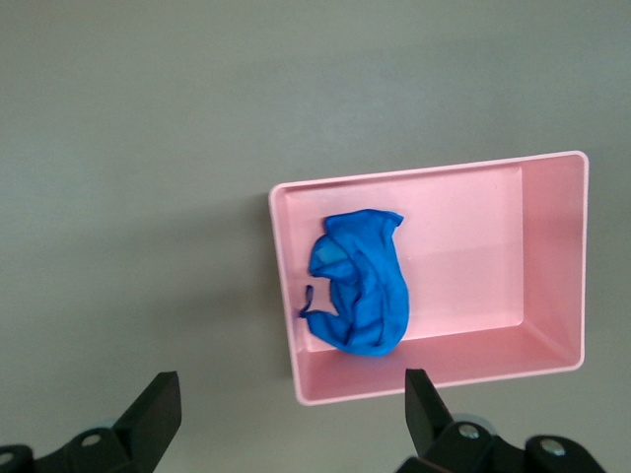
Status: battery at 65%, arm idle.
Which way, and how far, should the hand shift sideways to be centered on the bin at (552,196)?
Answer: 11.1 in to the right, roughly.
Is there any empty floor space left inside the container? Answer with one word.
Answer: Yes
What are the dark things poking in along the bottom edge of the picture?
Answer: Black gripper fingers
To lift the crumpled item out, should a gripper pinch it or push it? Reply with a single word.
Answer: Pinch
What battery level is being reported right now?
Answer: The battery is reported at 65%.
